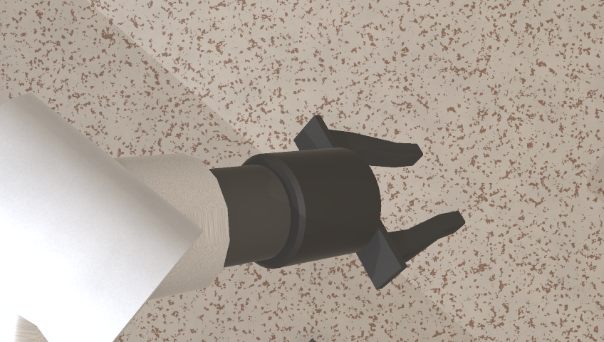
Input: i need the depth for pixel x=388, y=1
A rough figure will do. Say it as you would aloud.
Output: one hundred forty-six centimetres
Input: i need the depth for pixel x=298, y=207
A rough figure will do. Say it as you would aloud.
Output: forty-four centimetres
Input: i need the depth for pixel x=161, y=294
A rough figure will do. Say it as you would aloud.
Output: forty centimetres
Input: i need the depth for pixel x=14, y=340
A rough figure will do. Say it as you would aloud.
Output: thirty-four centimetres
